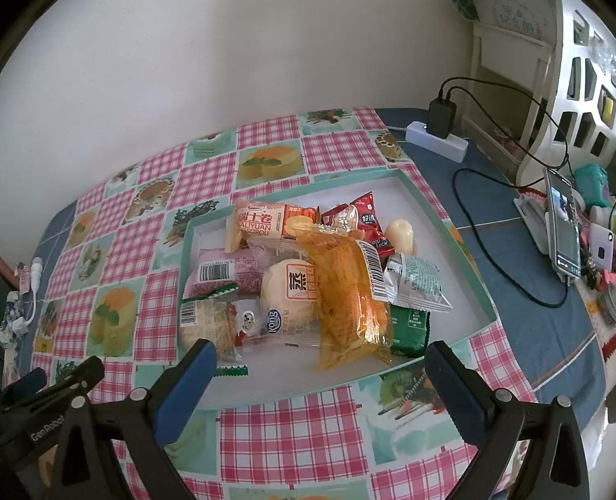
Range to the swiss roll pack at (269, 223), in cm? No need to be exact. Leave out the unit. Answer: 23
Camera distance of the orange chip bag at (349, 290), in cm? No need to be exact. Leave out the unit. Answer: 16
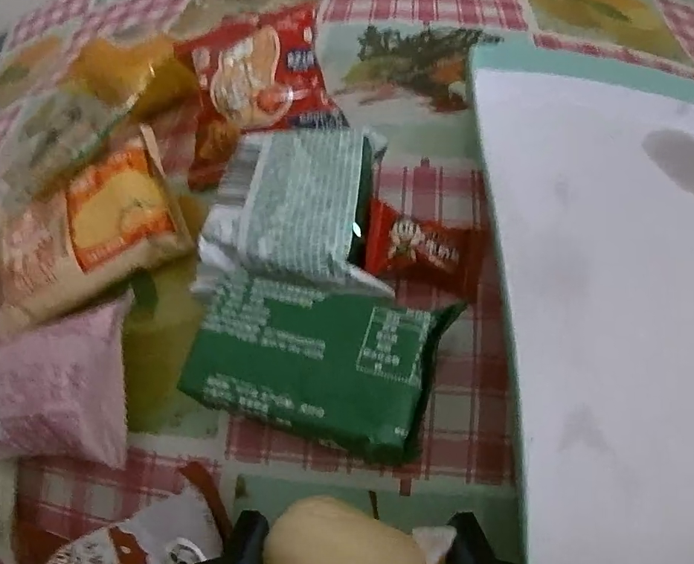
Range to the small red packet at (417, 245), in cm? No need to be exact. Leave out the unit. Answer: 15
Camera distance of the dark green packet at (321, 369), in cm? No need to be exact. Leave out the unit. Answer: 12
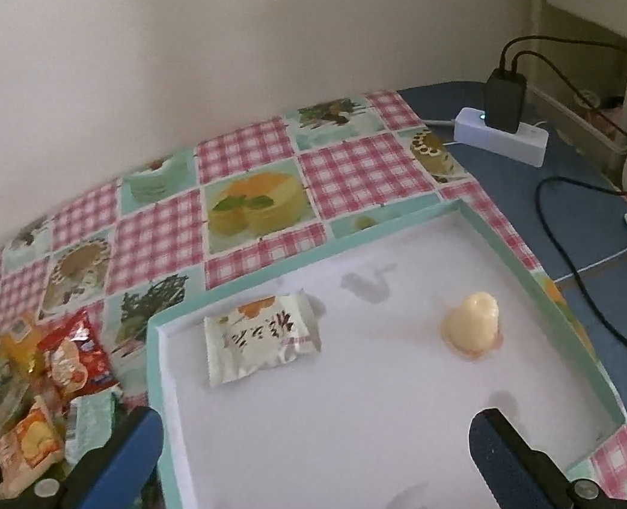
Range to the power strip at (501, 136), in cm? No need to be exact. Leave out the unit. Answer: 37
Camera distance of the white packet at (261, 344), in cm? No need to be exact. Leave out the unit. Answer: 26
